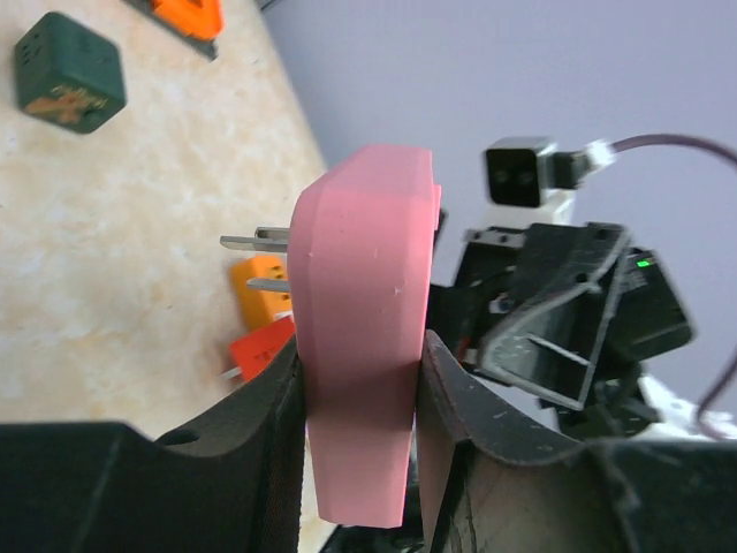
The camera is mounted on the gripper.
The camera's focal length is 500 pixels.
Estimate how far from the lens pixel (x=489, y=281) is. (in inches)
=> 12.8 in
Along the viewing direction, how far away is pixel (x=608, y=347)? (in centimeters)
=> 34.8 cm
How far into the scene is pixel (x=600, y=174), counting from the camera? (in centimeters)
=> 70.5 cm
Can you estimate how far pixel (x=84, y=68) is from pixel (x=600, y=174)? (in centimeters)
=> 63.9 cm
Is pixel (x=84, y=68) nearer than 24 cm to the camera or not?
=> No
